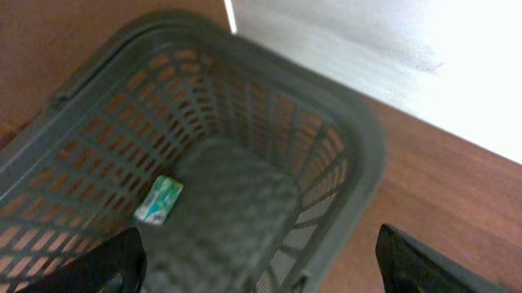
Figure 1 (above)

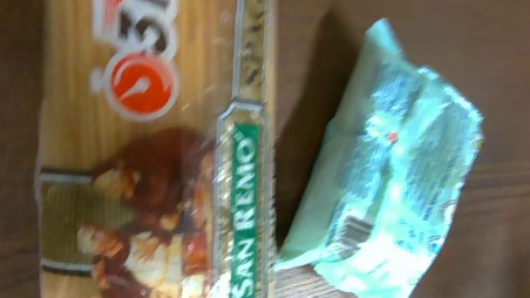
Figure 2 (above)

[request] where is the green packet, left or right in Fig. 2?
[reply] right
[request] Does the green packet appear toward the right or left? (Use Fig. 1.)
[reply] left
